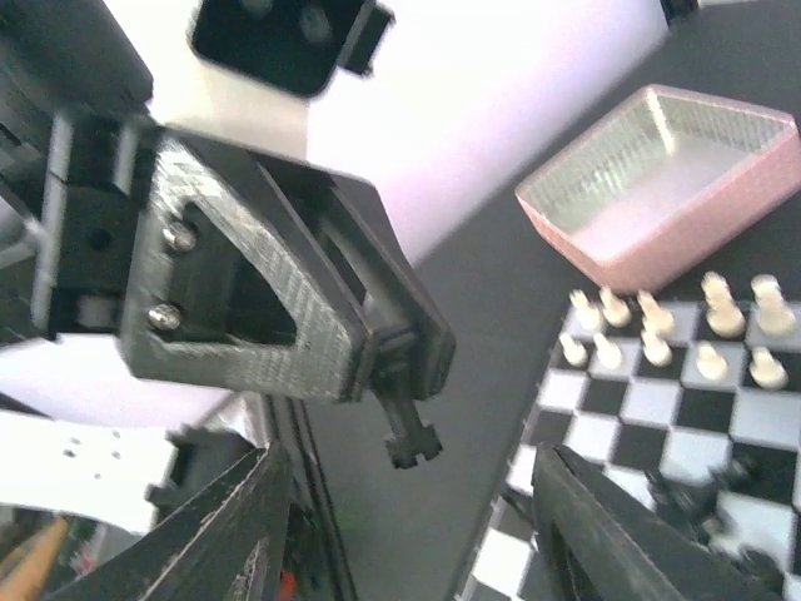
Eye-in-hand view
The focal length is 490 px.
left or right of the jaws: the board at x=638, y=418
Format: JSON
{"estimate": "right"}
